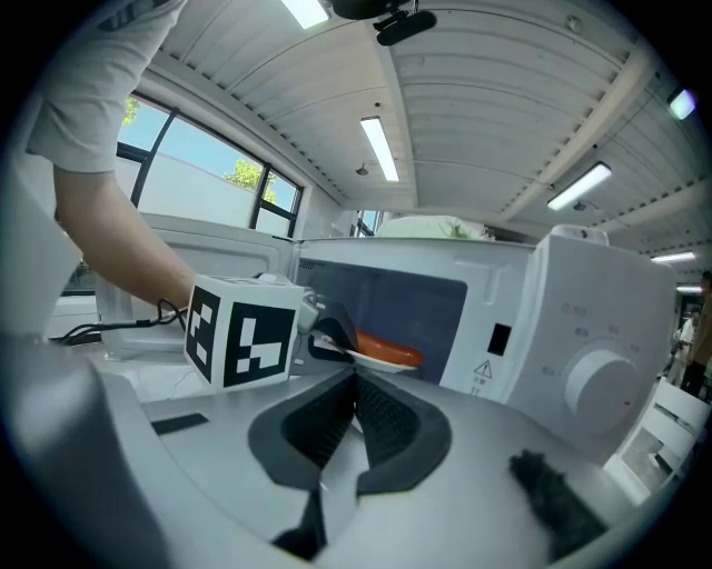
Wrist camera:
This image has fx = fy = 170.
> What distance is the small warning triangle at (486, 369) from the camera at? Round it.
0.10 m.
> Looking at this photo, would you say the spot at (323, 353) is nearer to the camera than the spot at (236, 250)?
Yep.
> What is the depth value of the spot at (365, 157)? Round it.
2.21 m.
> What's the depth to the spot at (486, 255)? Round it.
0.10 m.
